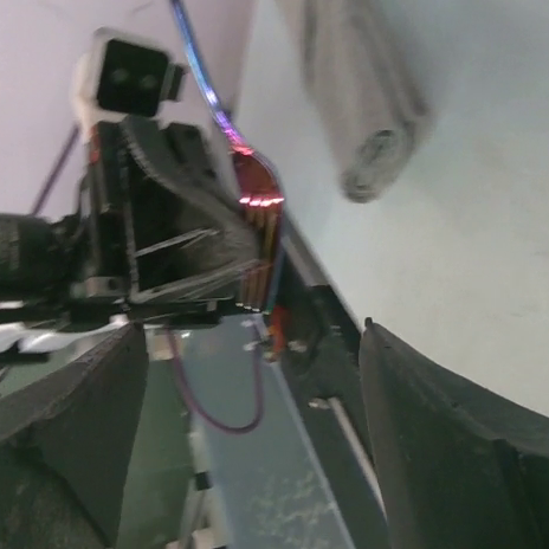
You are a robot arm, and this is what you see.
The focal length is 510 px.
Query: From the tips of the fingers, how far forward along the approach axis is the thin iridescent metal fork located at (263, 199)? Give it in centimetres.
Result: 7.0 centimetres.
